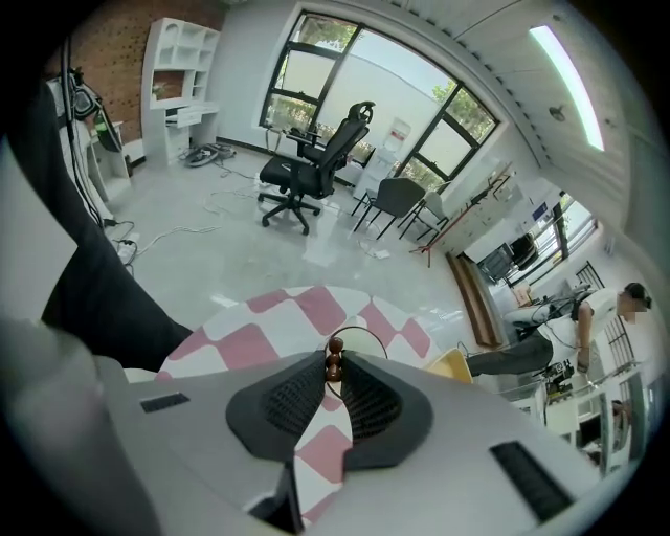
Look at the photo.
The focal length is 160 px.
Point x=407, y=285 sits 66 inches from the camera.
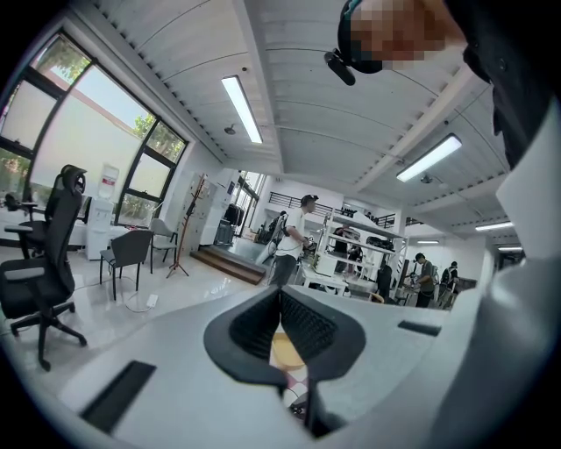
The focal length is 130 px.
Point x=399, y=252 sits 104 inches from the camera.
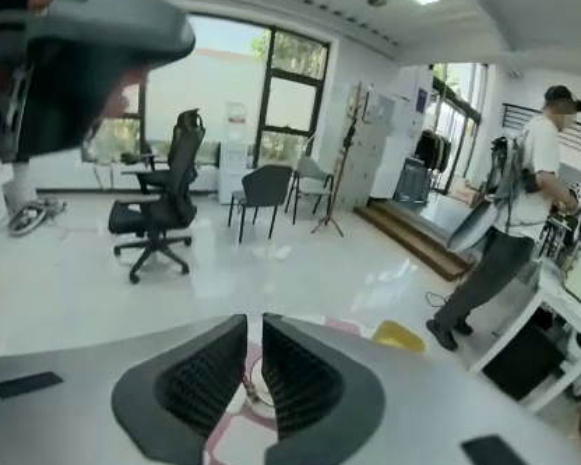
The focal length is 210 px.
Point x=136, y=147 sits 88 inches from the camera.
